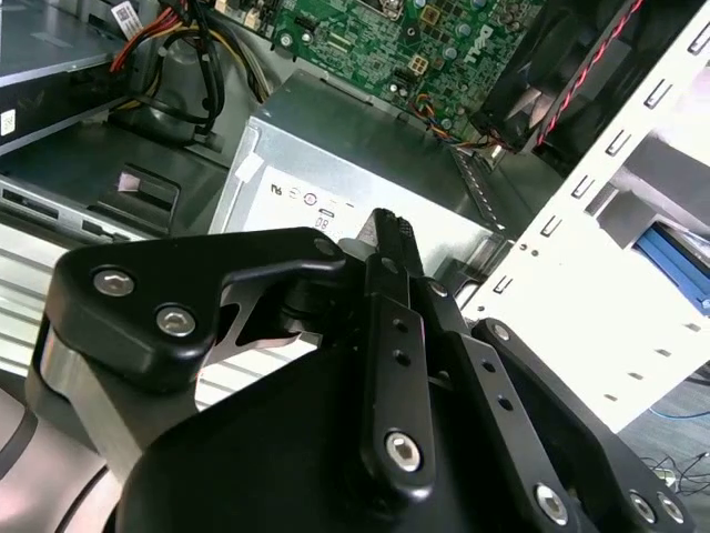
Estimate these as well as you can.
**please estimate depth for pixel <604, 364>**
approximately 19.0 inches

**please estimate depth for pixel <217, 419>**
approximately 2.6 inches

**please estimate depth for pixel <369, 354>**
approximately 3.2 inches

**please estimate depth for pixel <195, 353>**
approximately 2.8 inches

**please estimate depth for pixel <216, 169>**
approximately 14.1 inches

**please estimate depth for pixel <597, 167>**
approximately 7.4 inches

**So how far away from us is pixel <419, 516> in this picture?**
approximately 2.5 inches

